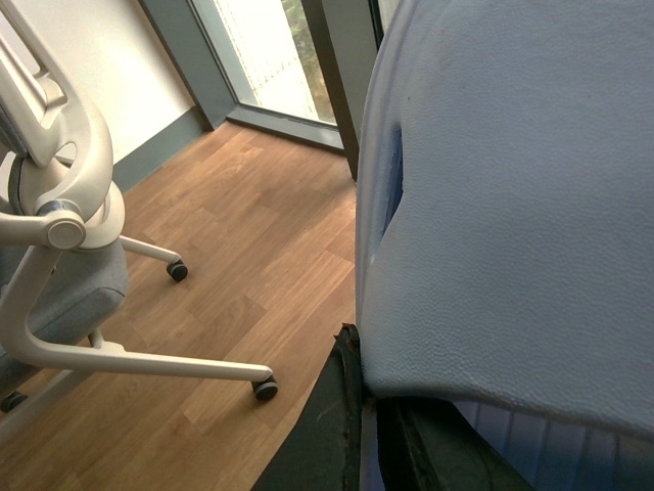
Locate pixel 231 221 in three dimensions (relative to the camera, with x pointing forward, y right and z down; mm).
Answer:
(1253, -290, -91)

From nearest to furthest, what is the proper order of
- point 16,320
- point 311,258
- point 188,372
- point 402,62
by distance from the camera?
1. point 402,62
2. point 16,320
3. point 188,372
4. point 311,258

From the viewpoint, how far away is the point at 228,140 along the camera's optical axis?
5.214 ft

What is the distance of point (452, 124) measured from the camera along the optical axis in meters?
0.072

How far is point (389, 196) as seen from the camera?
0.285ft

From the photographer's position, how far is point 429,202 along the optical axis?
72mm

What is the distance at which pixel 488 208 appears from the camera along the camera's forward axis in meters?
0.065

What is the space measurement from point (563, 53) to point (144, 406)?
3.348 feet

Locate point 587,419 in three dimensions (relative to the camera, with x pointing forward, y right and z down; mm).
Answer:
(61, 39, 25)

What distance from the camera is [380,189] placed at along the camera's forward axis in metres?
0.088

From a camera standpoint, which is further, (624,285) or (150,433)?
(150,433)

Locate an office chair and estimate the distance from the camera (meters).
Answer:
(61, 205), 0.448 meters

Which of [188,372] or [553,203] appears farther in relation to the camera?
[188,372]

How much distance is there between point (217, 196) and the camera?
4.454ft

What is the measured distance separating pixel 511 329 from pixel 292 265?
1005 mm

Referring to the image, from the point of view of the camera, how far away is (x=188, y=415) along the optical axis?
85.7cm

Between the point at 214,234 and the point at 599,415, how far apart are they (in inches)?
48.51

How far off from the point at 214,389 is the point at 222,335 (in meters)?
0.134
